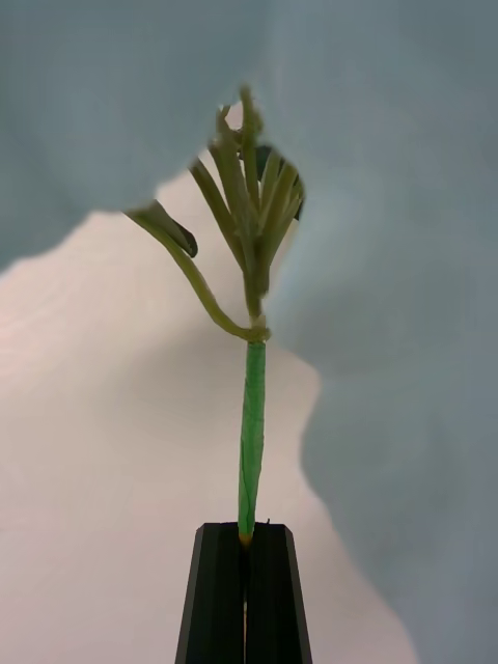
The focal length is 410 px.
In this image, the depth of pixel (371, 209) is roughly 7.9 inches.
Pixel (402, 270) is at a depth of 8.0 inches.
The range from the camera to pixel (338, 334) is 8.0 inches.
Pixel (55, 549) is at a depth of 8.6 inches.
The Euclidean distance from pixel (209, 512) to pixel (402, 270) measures 6.5 inches.
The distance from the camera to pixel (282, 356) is 9.1 inches.
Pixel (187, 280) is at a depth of 9.2 inches.
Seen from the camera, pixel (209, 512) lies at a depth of 8.9 inches.
